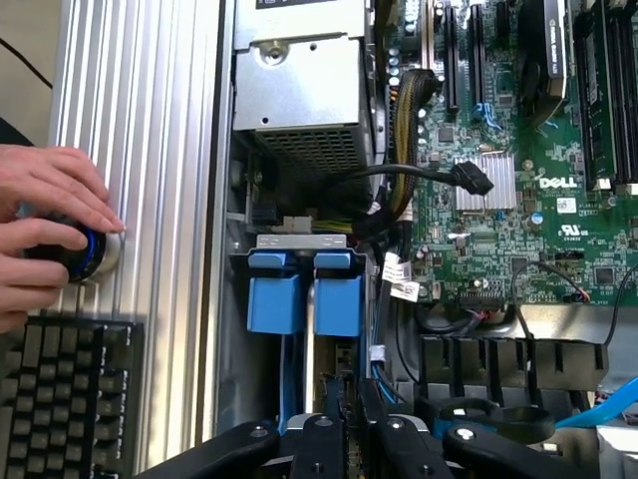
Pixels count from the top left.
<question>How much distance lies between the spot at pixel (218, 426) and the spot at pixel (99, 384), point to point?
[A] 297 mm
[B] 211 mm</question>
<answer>[B]</answer>
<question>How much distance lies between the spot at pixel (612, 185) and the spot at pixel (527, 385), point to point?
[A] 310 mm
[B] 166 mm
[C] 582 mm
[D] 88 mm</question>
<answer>[B]</answer>
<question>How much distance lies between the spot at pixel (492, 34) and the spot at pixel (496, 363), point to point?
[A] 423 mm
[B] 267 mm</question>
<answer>[B]</answer>
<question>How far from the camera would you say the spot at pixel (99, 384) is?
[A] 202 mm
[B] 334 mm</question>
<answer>[B]</answer>
